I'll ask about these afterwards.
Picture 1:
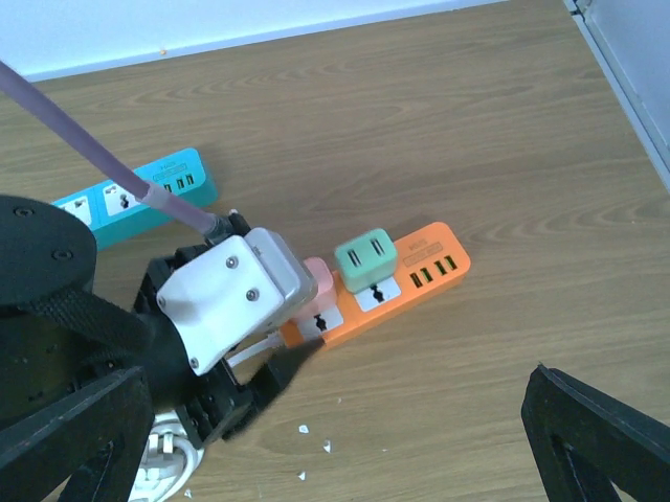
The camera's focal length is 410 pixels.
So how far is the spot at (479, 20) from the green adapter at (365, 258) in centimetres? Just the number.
36.3

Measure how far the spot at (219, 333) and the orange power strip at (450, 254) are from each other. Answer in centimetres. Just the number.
19.8

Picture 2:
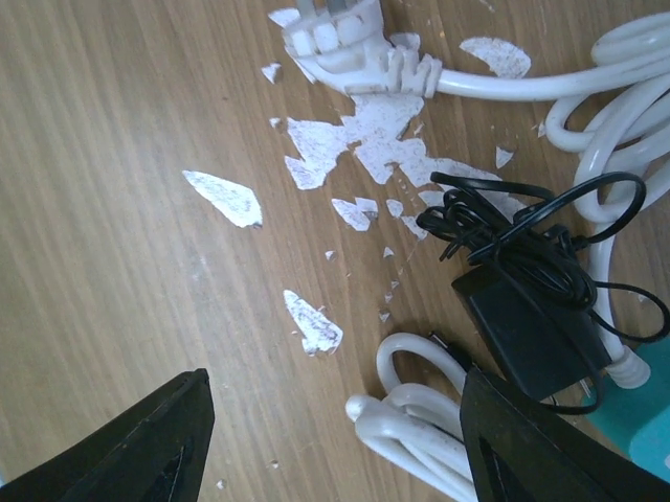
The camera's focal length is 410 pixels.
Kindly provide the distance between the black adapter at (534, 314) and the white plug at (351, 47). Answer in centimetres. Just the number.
11.2

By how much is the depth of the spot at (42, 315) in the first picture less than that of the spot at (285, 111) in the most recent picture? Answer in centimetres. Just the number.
3.6

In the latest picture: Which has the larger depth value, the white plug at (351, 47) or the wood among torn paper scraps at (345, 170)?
wood among torn paper scraps

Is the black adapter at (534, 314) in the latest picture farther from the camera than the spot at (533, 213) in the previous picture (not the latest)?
No.

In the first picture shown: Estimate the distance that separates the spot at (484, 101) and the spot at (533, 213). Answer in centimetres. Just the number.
13.5

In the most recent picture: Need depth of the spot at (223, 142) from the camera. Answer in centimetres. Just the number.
16.7

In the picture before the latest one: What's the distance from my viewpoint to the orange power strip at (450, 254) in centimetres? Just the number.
32.4

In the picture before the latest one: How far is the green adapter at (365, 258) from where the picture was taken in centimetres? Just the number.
28.3

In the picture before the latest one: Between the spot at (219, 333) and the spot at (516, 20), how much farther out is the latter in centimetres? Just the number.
27.0

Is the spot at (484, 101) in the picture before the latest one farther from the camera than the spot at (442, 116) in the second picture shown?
Yes.

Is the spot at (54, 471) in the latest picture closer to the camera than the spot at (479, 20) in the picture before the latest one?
Yes.

